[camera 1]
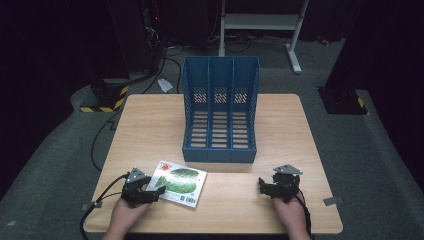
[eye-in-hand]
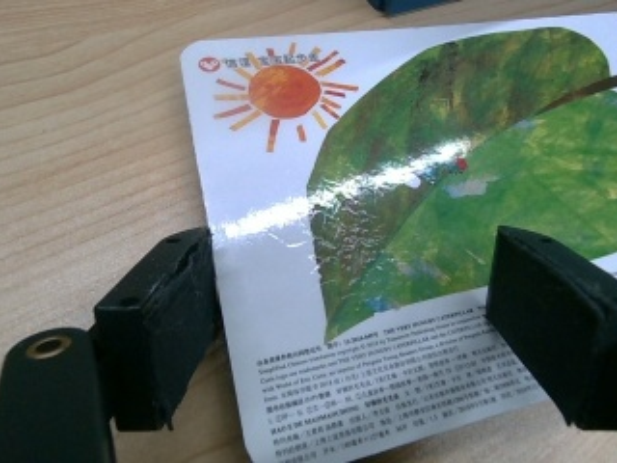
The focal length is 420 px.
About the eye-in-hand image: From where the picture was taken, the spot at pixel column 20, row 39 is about 14.3 cm away.
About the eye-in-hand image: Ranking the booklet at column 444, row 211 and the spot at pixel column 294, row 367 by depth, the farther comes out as the booklet at column 444, row 211.
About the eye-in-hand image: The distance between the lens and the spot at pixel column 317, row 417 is 8.3 cm.
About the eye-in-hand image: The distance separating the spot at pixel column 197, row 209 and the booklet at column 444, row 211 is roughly 6.7 cm.
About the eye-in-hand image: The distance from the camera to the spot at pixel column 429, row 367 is 9.0 cm.
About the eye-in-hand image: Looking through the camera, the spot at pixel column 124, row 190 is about 12.2 cm away.
